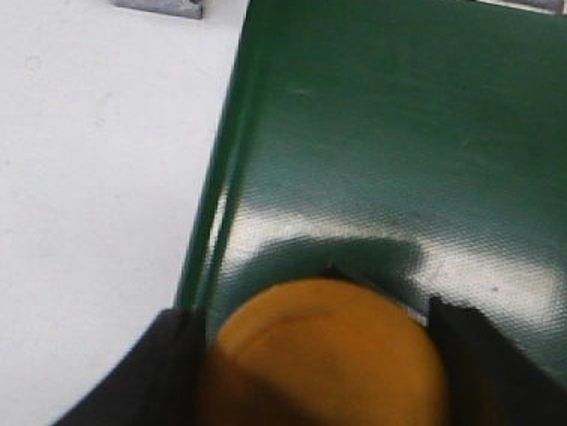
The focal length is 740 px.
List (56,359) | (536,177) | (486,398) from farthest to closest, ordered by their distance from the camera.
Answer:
(56,359) → (536,177) → (486,398)

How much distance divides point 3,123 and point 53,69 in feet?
0.085

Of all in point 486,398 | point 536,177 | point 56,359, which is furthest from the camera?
point 56,359

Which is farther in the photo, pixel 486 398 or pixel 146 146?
pixel 146 146

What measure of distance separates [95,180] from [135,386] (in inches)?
7.14

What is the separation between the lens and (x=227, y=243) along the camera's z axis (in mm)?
184

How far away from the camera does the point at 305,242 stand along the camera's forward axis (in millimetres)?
182

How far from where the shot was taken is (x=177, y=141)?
261 millimetres

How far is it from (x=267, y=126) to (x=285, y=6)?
0.102ft

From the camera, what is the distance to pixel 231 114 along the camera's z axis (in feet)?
0.617

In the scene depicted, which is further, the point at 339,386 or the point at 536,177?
the point at 536,177

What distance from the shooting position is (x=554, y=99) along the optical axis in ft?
0.584

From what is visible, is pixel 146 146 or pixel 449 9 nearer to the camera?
pixel 449 9

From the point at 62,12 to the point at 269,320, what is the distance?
0.657ft

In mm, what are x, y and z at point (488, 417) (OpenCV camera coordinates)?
(24, 24, 88)

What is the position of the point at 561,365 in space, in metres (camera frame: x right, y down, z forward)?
(0.065, 0.036, 0.173)

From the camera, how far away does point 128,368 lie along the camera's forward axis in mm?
96

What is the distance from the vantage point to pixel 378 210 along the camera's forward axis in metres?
0.180

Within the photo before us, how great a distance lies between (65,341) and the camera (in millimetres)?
259

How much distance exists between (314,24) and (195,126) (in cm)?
8.6

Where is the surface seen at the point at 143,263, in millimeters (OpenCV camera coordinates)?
(-48, 17, 258)

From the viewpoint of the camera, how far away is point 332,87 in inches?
7.24

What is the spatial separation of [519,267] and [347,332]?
0.282 ft
